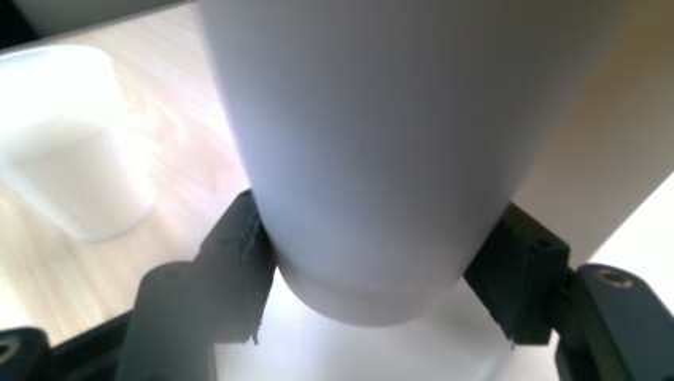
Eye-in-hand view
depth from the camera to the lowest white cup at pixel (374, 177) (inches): 1.9
